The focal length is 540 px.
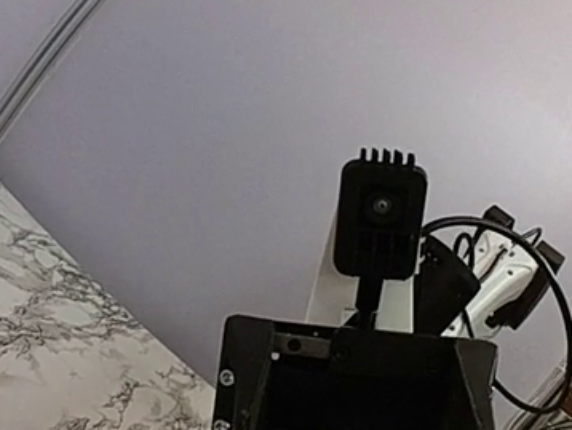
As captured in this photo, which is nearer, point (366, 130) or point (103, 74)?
point (366, 130)

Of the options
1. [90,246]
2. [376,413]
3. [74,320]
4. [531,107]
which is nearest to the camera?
[376,413]

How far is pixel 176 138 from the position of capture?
0.850 metres

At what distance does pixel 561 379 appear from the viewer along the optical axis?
762mm

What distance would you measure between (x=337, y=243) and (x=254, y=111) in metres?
0.636

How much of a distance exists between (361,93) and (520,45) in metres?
0.278

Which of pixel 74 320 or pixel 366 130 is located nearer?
pixel 74 320

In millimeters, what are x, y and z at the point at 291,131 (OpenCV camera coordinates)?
(9, -129, 830)

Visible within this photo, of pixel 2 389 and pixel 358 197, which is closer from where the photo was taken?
pixel 358 197

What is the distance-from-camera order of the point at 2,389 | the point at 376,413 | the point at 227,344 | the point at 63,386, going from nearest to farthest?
the point at 227,344 < the point at 376,413 < the point at 2,389 < the point at 63,386

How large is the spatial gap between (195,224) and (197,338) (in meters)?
0.180

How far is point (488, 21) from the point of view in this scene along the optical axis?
799 mm

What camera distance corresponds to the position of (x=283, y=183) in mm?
829

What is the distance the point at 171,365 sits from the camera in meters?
0.752

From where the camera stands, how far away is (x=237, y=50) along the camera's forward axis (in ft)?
2.767

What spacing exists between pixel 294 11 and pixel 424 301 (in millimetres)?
654

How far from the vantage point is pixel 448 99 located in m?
0.804

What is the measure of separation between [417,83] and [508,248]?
0.415m

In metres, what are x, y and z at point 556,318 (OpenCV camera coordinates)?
(0.427, 0.167, 0.771)

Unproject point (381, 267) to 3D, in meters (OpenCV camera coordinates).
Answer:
(0.041, 0.023, 0.231)

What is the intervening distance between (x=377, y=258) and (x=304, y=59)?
2.153 ft

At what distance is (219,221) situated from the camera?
83.8 cm

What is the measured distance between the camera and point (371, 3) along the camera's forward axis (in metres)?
0.821
